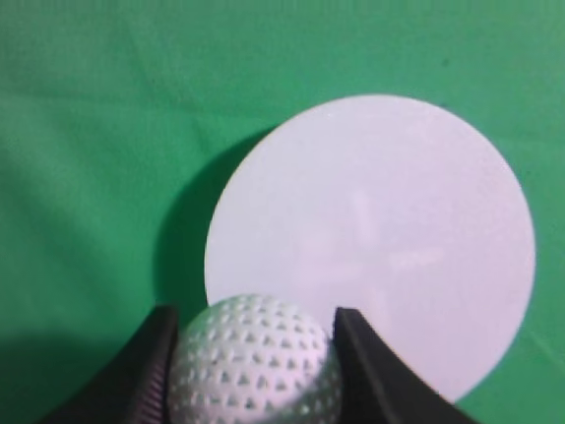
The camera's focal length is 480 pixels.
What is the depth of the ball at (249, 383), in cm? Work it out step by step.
Actual size ≈ 3.4 cm
Endpoints: (170, 383), (340, 383)
Size in pixels = 340 − 170 = 170 px
Depth = focal length × actual size ÷ size in pixels = 480 × 3.4 ÷ 170 = 9.6 cm
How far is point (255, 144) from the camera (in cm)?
19.1
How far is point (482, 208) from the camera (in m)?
0.175
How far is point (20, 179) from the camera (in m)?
0.202
